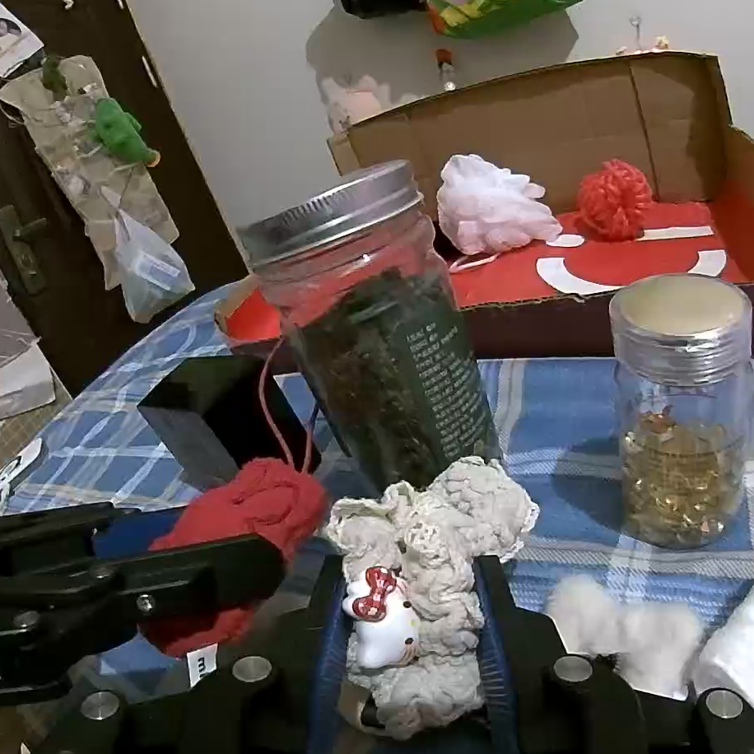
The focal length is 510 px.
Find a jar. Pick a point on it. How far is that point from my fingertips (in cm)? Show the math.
Where the fingertips would meet: pixel (411, 582), depth ≈ 12.9 cm
Jar: pixel (350, 267), depth ≈ 13.0 cm
Ahead = object depth - fingertip depth = 13.0 - 12.9 = 0.1 cm
Right of the fingertips ≈ -1.6 cm
Down from the fingertips ≈ -8.3 cm
Straight-line distance = √(ahead² + right² + down²) = √(0.1² + (-1.6)² + (-8.3)²) = 8.5 cm
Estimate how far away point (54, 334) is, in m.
1.085
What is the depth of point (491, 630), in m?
0.091
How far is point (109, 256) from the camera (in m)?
1.185
